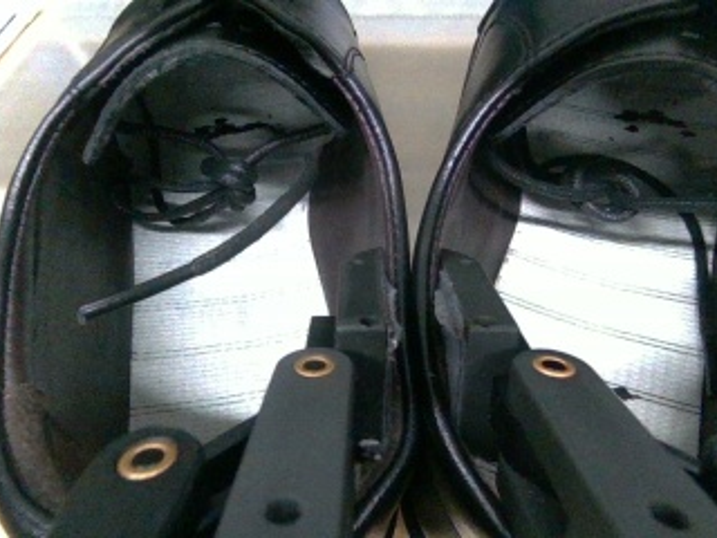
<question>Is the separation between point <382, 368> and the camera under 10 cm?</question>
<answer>yes</answer>
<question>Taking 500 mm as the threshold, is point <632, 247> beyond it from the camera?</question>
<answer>no</answer>
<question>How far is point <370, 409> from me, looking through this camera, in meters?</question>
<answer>about 0.080 m</answer>
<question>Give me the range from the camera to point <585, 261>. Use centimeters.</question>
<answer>about 21.0 cm</answer>
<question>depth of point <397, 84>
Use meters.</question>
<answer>about 0.282 m</answer>
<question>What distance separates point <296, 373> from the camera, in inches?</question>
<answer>about 2.8 in</answer>
